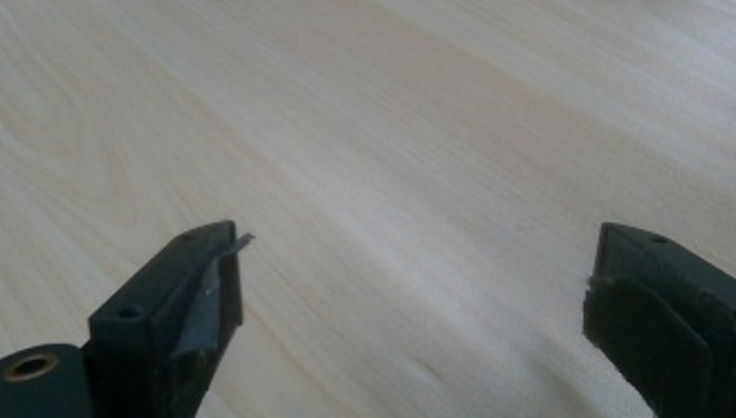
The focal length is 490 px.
point [3, 75] camera range (m)	0.21
point [598, 19] camera range (m)	0.18
point [230, 21] camera range (m)	0.21
point [104, 351] camera range (m)	0.06
point [598, 230] camera range (m)	0.14
point [120, 149] camera range (m)	0.18
range point [598, 230] to point [104, 351] (m)	0.13
